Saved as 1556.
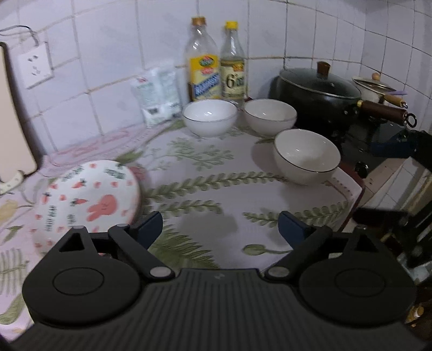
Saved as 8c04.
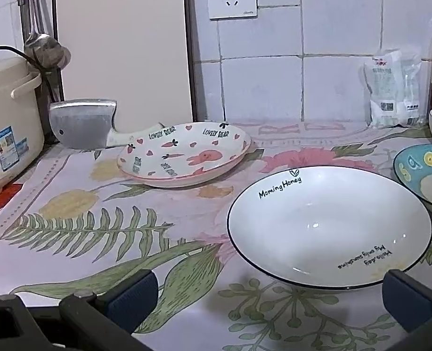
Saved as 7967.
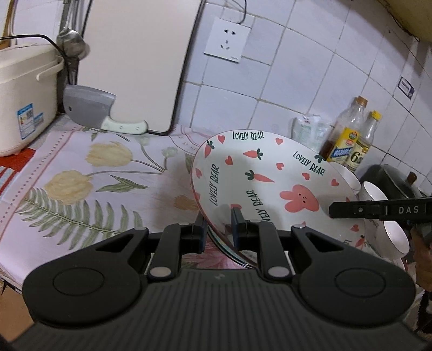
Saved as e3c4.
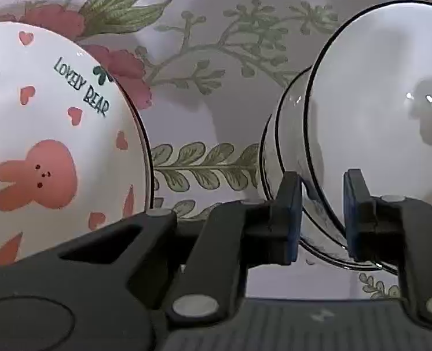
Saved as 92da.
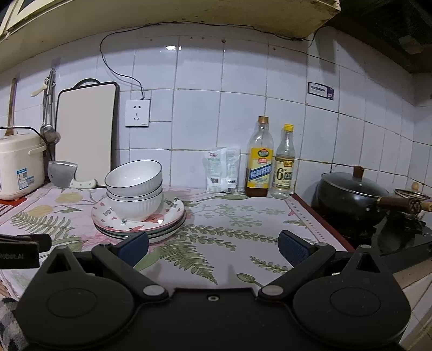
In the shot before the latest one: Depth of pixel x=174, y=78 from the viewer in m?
0.312

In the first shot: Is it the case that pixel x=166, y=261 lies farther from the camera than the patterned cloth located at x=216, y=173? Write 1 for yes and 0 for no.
0

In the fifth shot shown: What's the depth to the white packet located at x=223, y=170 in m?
0.643

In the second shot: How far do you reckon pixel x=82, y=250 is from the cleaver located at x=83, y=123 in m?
0.341

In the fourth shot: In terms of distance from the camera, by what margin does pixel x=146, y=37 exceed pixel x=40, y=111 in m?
0.061

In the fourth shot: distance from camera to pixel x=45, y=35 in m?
0.251

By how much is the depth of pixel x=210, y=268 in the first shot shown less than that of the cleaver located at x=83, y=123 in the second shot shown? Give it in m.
0.423

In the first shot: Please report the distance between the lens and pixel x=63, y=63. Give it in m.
0.323

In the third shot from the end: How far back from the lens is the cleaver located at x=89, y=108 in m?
0.400

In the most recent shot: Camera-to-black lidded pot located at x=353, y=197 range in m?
0.441

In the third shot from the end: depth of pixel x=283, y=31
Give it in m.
0.381

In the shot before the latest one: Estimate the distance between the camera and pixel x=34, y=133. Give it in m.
0.255

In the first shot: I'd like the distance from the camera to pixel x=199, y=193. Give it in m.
0.320

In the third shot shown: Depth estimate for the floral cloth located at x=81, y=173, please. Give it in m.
0.308

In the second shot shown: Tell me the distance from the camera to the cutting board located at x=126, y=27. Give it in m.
0.590

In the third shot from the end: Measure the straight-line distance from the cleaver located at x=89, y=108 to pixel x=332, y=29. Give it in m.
0.637

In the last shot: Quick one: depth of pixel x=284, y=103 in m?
0.616

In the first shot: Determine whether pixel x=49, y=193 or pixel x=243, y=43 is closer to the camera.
pixel x=49, y=193

